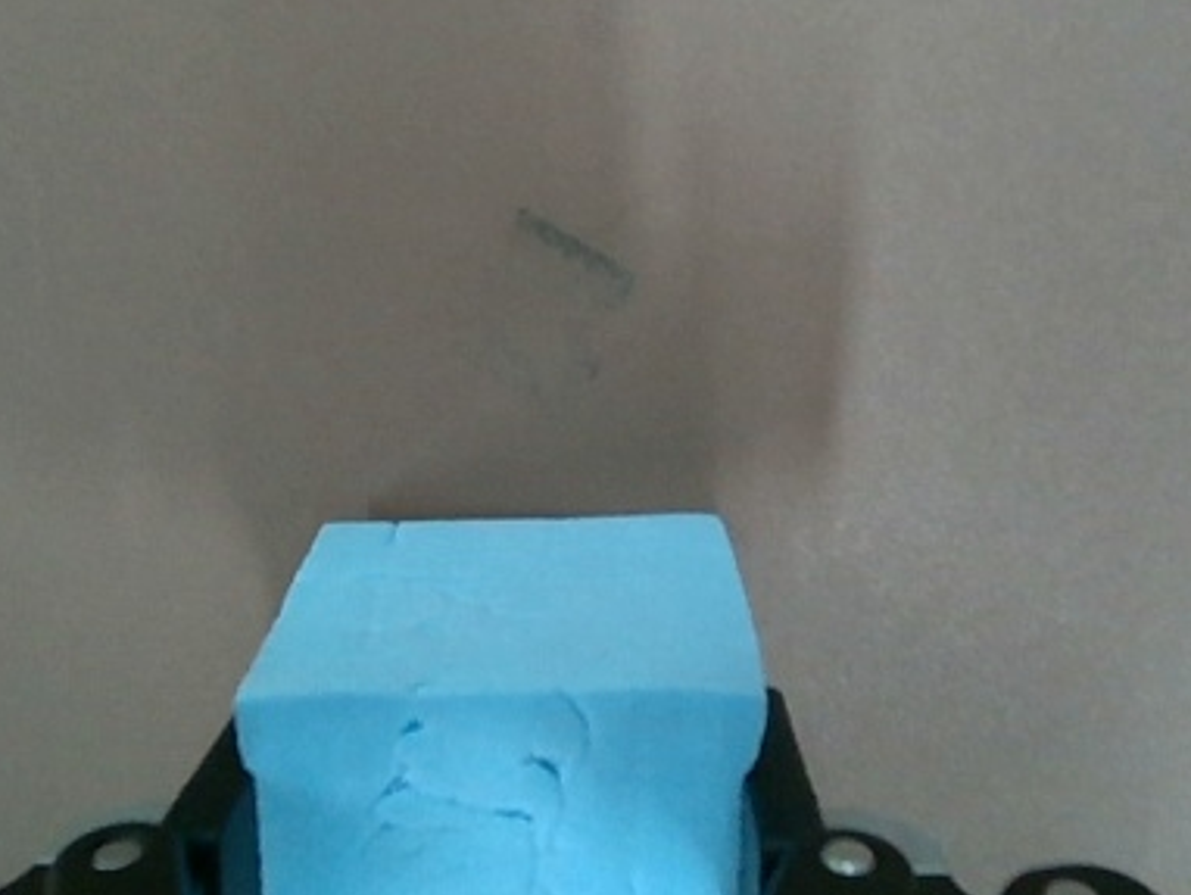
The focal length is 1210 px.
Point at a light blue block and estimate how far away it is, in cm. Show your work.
Pixel: (500, 718)
Edges: (260, 792), (740, 792)
Size in the image = 740 − 260 = 480 px
True size ≈ 5.1 cm
Depth = focal length × true size / size in the image = 1210 × 5.1 / 480 = 12.9 cm
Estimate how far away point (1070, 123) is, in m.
0.169
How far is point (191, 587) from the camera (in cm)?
19.3
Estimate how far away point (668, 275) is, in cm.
17.8
